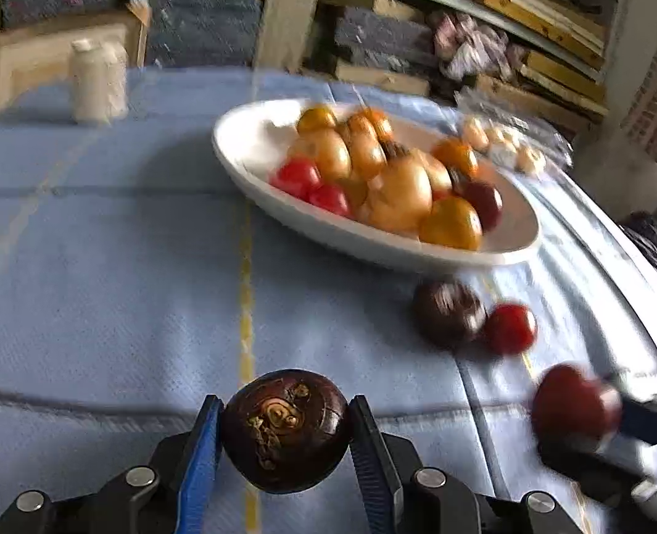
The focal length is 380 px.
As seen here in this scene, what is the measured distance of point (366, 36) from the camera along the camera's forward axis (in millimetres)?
1160

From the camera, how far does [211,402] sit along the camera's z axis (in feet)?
0.351

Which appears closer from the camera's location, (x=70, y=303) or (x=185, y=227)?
(x=70, y=303)

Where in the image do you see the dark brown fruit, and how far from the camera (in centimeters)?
[285,429], 10.0 centimeters

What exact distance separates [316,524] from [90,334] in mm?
125

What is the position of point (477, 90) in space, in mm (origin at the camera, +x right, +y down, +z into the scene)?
(540, -637, 1184)

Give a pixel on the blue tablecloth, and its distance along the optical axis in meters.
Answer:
(70,291), 0.159 meters

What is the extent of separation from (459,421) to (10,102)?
609mm

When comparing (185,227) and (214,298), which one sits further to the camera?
(185,227)

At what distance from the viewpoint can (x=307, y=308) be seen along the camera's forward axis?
0.187m

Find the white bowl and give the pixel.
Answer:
(259, 172)

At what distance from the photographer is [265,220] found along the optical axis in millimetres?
238

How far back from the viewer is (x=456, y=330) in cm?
17.7

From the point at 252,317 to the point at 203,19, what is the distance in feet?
4.238

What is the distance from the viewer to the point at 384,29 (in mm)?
1156

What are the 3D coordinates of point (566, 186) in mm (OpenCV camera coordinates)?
(376, -136, 505)

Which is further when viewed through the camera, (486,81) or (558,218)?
(486,81)

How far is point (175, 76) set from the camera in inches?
19.21

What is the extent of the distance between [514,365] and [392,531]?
6.22 inches

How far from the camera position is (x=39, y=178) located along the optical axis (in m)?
0.228

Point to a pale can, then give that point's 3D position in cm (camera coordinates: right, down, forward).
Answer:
(98, 79), at (-22.0, -19.6, 29.4)
